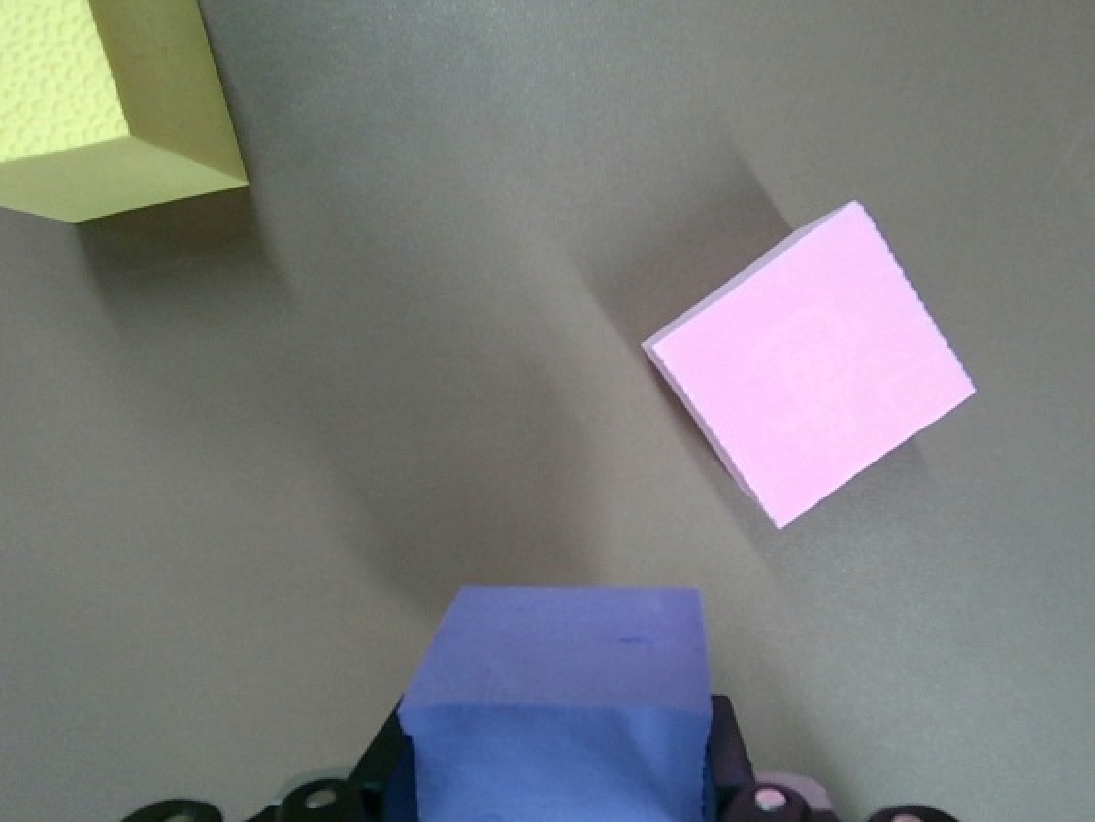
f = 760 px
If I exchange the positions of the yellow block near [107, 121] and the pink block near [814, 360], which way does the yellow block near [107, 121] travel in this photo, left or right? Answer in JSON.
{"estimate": "right"}
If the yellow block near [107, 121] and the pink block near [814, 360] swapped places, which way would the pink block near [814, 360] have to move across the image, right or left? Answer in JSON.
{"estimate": "left"}
